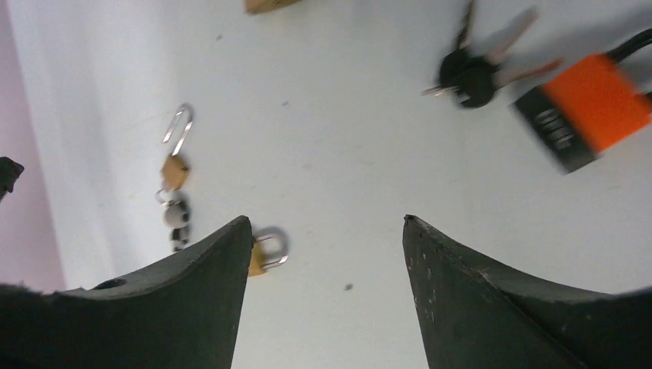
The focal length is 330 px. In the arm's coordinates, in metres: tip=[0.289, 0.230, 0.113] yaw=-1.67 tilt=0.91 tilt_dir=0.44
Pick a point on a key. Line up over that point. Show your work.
Key: at (474, 77)
Where the gripper would land: (405, 193)
Error right in the image ≈ 0.042 m
Error up in the image ≈ 0.073 m
Image right, in the arm's axes = (cos(yaw), sin(yaw)) = (cos(-1.67), sin(-1.67)) = (-0.099, -0.995)
Image up, in the arm's axes = (-sin(yaw), cos(yaw)) = (0.995, -0.099)
Move = error right * image right + error up * image up = 0.042 * (-0.099, -0.995) + 0.073 * (0.995, -0.099) = (0.068, -0.049) m
New position = tip + move = (0.289, 0.230) + (0.068, -0.049) = (0.357, 0.181) m
Length of the move = sqrt(0.068^2 + (-0.049)^2) = 0.084 m
Already lined up (within 0.02 m)? 0.084 >= 0.02, so no
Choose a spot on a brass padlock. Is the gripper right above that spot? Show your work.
Brass padlock: at (261, 263)
Where the gripper would land: (405, 193)
Error right in the image ≈ -0.133 m
Error up in the image ≈ -0.077 m
Image right, in the arm's axes = (cos(yaw), sin(yaw)) = (cos(-1.67), sin(-1.67)) = (-0.099, -0.995)
Image up, in the arm's axes = (-sin(yaw), cos(yaw)) = (0.995, -0.099)
Move = error right * image right + error up * image up = -0.133 * (-0.099, -0.995) + (-0.077) * (0.995, -0.099) = (-0.063, 0.140) m
New position = tip + move = (0.289, 0.230) + (-0.063, 0.140) = (0.226, 0.370) m
Length of the move = sqrt((-0.063)^2 + 0.140^2) = 0.154 m
Lined up (within 0.02 m)? 0.154 >= 0.02, so no
